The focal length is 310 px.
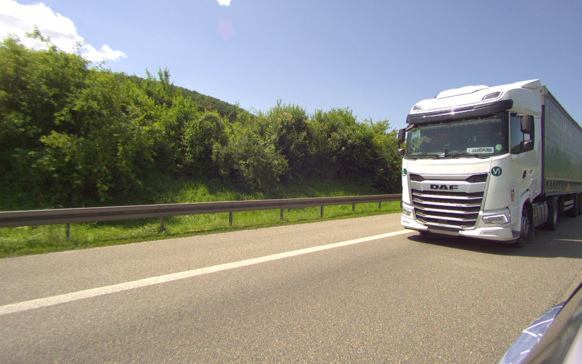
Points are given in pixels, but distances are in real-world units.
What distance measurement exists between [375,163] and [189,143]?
1317 centimetres

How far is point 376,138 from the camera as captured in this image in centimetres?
2118

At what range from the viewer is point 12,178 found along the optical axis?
9.00 metres

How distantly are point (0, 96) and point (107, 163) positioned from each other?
312cm

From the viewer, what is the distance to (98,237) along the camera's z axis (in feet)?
22.6

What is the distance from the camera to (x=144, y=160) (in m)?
12.4

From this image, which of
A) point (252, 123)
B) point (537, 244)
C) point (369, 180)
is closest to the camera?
point (537, 244)

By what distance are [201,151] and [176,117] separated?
183 centimetres

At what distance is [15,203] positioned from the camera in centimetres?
842

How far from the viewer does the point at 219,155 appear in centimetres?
1301

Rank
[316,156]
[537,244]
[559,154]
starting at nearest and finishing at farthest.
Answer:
1. [537,244]
2. [559,154]
3. [316,156]

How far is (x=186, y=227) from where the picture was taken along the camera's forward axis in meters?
8.44

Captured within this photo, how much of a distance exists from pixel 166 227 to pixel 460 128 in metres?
8.40

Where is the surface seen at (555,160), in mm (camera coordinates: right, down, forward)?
(7703, -616, 9059)

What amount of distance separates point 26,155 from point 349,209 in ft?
36.2

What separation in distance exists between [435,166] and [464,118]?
1207mm

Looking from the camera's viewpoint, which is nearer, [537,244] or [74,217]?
[74,217]

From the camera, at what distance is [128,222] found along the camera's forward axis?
30.3ft

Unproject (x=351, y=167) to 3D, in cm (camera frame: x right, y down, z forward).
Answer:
(391, -92, 2001)

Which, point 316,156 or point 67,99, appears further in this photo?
point 316,156

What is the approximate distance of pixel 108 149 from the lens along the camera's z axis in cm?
931

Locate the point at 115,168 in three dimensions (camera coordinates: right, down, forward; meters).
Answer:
(-5.48, -0.41, 9.48)

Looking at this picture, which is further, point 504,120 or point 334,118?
point 334,118
